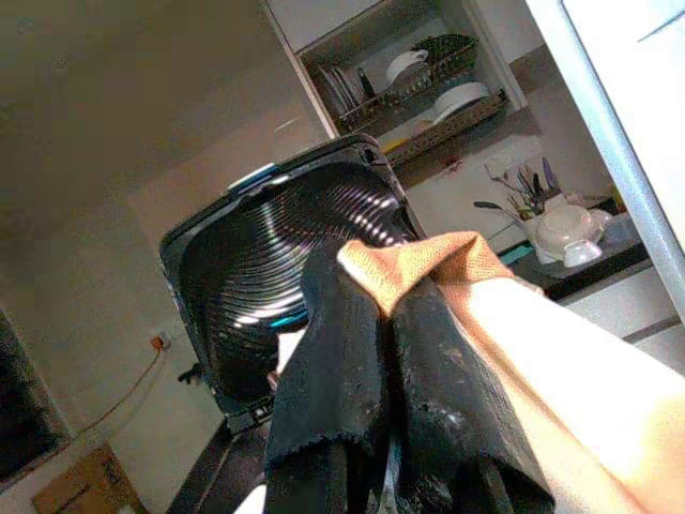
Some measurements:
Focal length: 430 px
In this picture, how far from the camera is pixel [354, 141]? I'd estimate 81.1 centimeters.
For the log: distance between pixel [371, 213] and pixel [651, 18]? Approximately 59.8 centimeters.
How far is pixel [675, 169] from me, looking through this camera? That's 26.9 centimeters.
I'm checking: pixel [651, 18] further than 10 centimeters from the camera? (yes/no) yes
